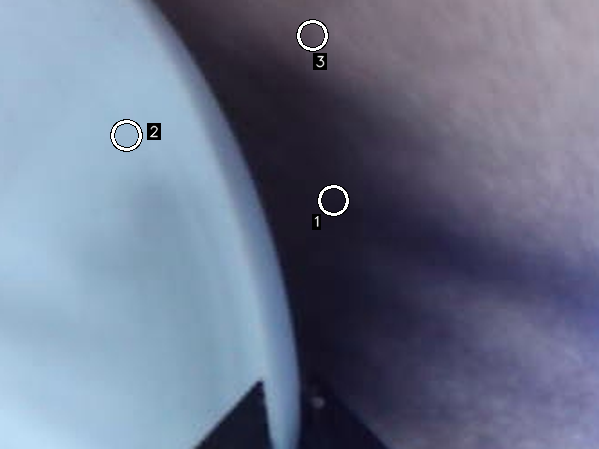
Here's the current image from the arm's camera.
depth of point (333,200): 156 mm
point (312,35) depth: 155 mm
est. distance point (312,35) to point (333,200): 32 mm
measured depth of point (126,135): 159 mm
